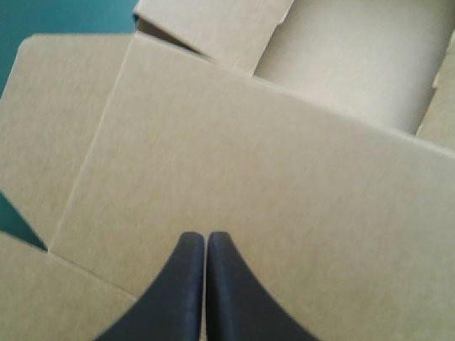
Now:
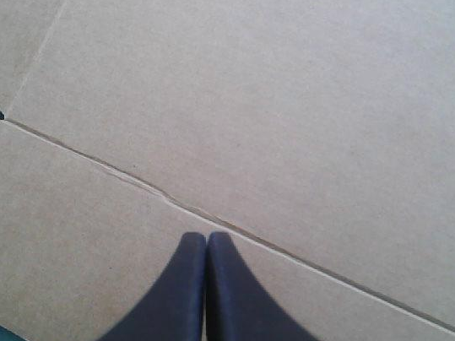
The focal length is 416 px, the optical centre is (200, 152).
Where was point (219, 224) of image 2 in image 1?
out of view
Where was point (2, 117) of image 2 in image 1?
[46, 249]
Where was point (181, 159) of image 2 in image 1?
hidden
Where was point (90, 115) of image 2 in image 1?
[114, 248]
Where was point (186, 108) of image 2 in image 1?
hidden
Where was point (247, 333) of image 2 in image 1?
on the gripper
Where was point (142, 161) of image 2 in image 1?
hidden
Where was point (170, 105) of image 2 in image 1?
hidden
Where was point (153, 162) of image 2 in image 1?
hidden
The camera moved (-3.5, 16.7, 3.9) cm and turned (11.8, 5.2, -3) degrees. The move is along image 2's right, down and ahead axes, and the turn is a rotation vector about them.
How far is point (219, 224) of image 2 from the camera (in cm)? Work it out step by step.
In image 1: out of view, so can't triangulate
Depth by eye ≈ 24.2 cm
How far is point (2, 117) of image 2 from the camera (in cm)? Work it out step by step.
In image 1: (46, 249)
Lens distortion: small
With the camera's turn undone = (46, 249) rotated by (-11.8, -5.2, 3) degrees = (-20, 341)
Disparity in y = 341 - 117 = 224 px
Pixels from centre = 341 - 152 = 189 px
Depth = (focal length * move down - pixels from centre * move ahead) / disparity = (416 * 16.7 - 189 * 3.9) / 224 = (6947.2 - 737.1) / 224 = 6210.1 / 224 = 27.7 cm
